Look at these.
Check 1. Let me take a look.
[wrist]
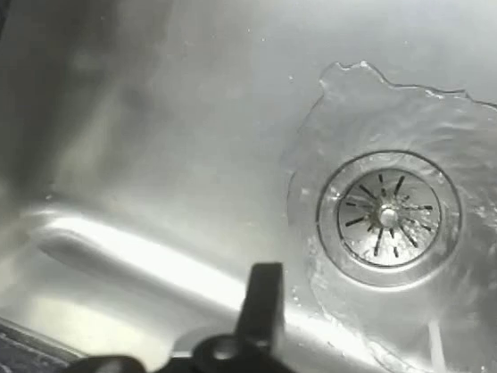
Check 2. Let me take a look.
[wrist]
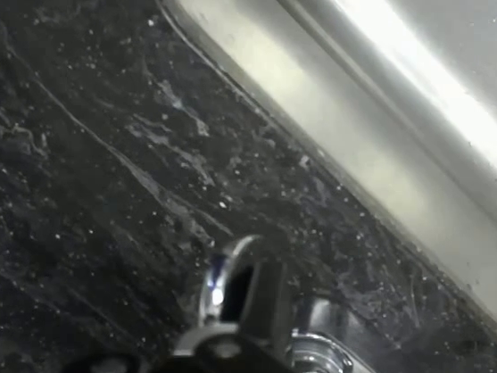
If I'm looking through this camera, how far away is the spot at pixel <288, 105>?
9.6 inches.
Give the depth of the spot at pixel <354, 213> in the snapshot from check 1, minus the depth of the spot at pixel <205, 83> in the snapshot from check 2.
10.9 inches.
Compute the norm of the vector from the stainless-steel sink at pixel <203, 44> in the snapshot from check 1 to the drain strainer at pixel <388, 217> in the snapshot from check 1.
7.5 inches.
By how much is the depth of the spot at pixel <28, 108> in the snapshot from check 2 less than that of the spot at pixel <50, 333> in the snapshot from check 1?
7.1 inches.
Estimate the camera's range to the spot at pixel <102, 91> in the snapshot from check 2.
9.5 inches.
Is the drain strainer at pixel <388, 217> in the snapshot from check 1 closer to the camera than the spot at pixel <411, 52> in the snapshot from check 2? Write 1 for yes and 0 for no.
0
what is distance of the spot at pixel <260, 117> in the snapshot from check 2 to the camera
9.1 inches.
